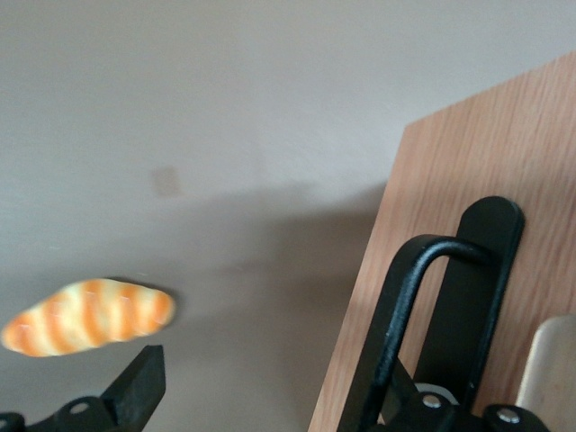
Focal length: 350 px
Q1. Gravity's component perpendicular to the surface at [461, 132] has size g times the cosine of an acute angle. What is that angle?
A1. 86°

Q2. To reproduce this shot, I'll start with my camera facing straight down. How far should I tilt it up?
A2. 14°

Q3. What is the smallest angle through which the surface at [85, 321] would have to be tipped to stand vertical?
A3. 84°

